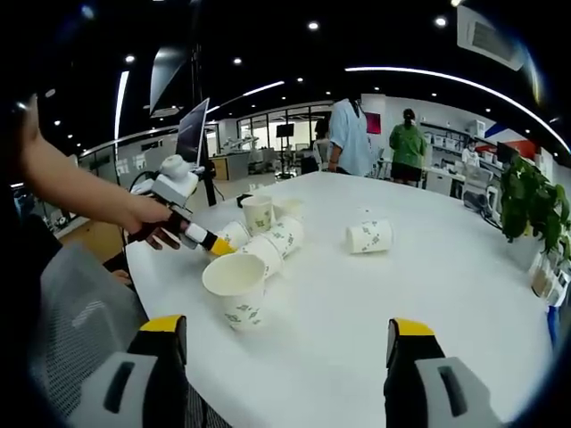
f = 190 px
Can you estimate how far the spot at pixel [281, 327] is from the spot at pixel [194, 227], in m? A rough figure will do.
0.19 metres
Can you estimate how far the spot at pixel [347, 323] is from the spot at pixel [262, 367], in m? A rough figure will do.
0.12 metres
Can you estimate how far the spot at pixel [211, 317] is from the spot at pixel [132, 235], in m? A rough figure will do.
0.18 metres
Which has the lower depth value, the spot at pixel [194, 227] or the spot at pixel [262, 367]?
The spot at pixel [262, 367]
how far behind the spot at pixel [132, 235], depth-wise, is the spot at pixel [367, 148], in m? A rough figure will do.
1.26 metres
What depth would a depth sensor at the camera report for the spot at pixel [211, 317], in m? A rough figure will do.
0.23 metres
In this picture, how far from the camera is the spot at pixel [281, 327], in m? A rough figure will do.
0.22 metres
Work out how far the spot at pixel [347, 323] is from the camera's viewpoint. Report lengths in m. A rough figure will do.
0.22 metres
